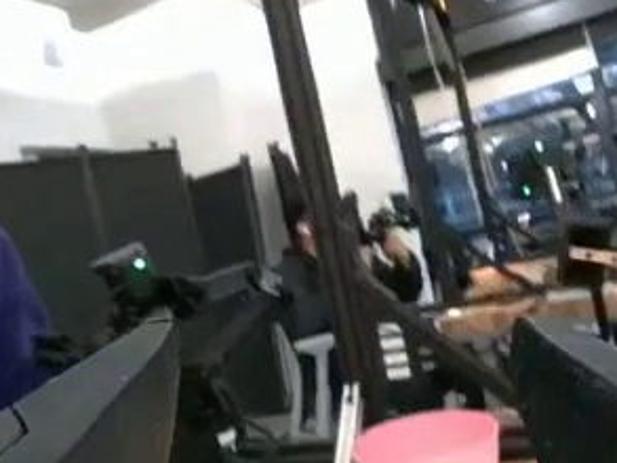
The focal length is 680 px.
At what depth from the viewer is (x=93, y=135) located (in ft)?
14.129

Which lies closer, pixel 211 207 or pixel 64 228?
pixel 64 228

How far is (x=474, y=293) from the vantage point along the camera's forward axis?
201.3cm

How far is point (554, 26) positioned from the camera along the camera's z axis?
477.2cm

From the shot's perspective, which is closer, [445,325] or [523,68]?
[445,325]

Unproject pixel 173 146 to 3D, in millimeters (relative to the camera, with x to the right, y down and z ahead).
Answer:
(-766, -483, 3890)

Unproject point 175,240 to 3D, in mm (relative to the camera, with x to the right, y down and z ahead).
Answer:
(-723, 52, 3731)

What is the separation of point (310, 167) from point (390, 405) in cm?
30.5

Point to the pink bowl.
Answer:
(426, 459)

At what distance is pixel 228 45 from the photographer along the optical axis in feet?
14.443

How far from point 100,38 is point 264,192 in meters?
1.451

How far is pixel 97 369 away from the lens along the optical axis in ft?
0.279

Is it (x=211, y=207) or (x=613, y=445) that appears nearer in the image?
(x=613, y=445)

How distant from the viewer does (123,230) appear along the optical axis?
346.2 cm

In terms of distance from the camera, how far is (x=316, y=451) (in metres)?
0.900

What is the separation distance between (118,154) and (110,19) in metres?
1.311

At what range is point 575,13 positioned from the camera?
15.310 feet

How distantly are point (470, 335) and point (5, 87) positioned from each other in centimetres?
316.0
